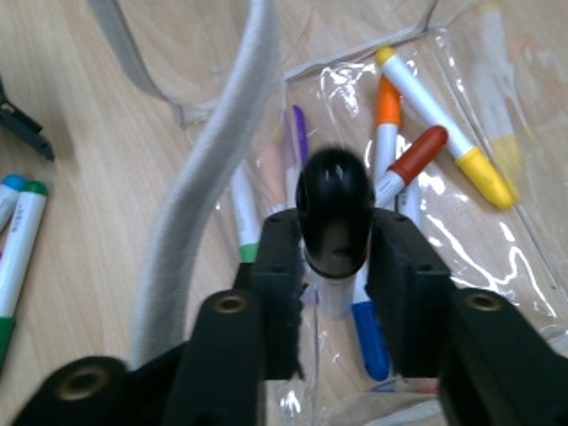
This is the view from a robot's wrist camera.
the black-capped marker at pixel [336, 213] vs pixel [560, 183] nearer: black-capped marker at pixel [336, 213]
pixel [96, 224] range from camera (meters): 0.270
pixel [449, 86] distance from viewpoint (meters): 0.280
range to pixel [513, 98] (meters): 0.276
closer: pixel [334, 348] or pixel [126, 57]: pixel [126, 57]
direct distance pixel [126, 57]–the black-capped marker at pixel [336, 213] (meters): 0.142
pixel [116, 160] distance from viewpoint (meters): 0.281
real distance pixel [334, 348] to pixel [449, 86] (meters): 0.205
